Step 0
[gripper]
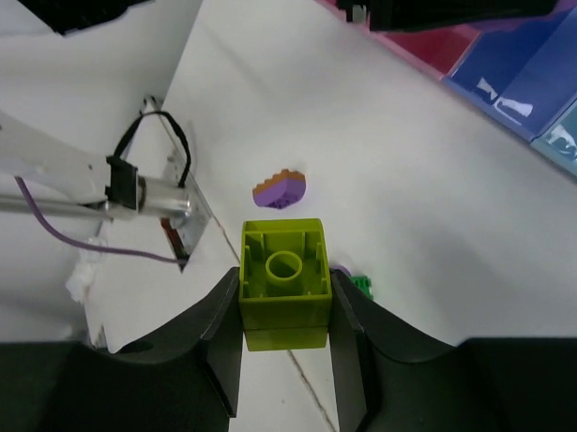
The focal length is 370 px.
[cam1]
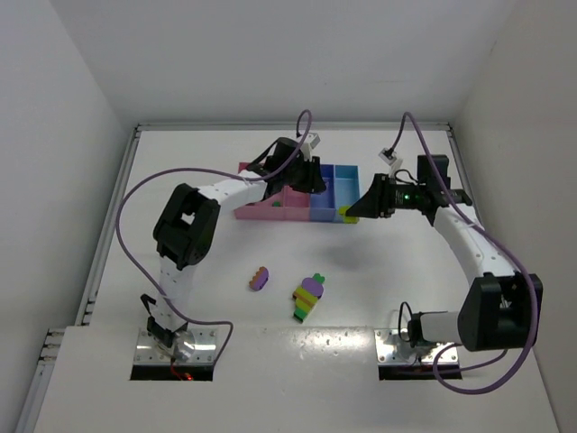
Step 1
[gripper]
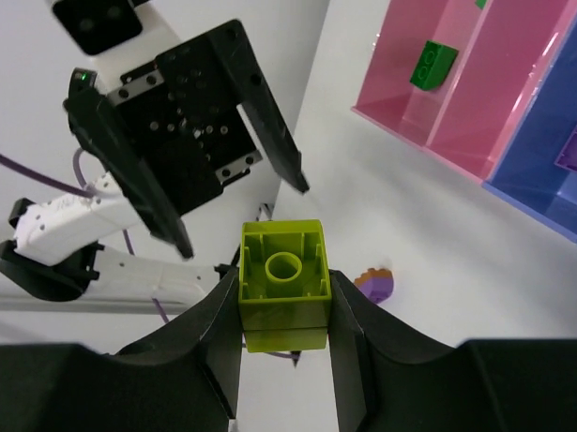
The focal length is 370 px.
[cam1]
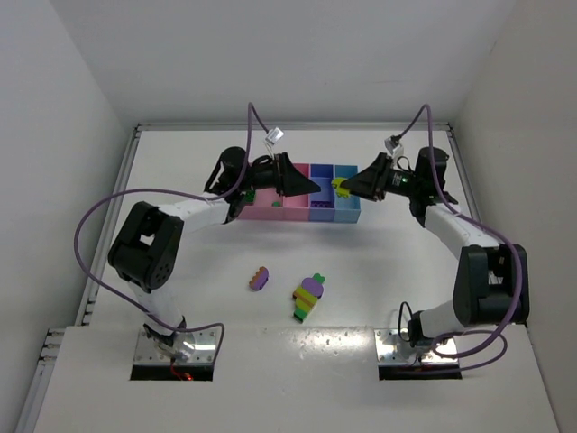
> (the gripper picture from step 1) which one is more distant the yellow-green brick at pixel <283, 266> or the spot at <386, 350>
The yellow-green brick at pixel <283, 266>.
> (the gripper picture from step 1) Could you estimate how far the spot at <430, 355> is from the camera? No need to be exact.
6 centimeters.
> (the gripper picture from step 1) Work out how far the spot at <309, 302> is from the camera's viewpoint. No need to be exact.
12 centimeters.
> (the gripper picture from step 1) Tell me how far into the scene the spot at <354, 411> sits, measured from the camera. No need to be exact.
8 centimeters.
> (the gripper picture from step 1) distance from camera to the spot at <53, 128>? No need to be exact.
78 centimeters.
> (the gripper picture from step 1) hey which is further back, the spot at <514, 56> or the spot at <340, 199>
The spot at <340, 199>.
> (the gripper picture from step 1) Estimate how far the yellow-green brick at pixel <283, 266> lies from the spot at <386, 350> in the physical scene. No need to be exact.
8 centimeters.
